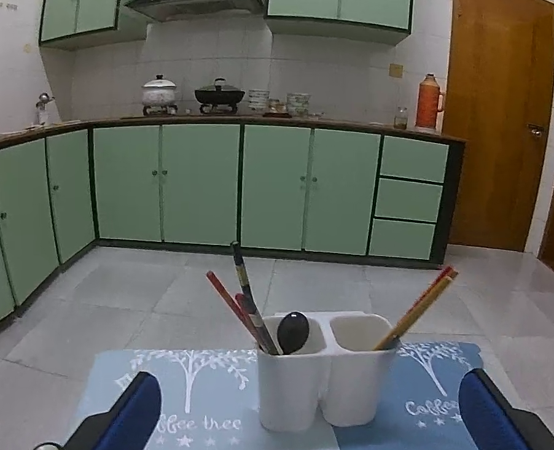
* **measured depth of point 61,7 (m):** 1.87
* **depth to point 383,204 (m):** 2.01
* **estimated depth of point 188,160 (m):** 2.04
* **point 486,190 z-depth (m):** 2.45
* **point 13,280 range from camera (m):** 1.38
* **farther from viewpoint point 132,267 vs point 294,431:** point 132,267
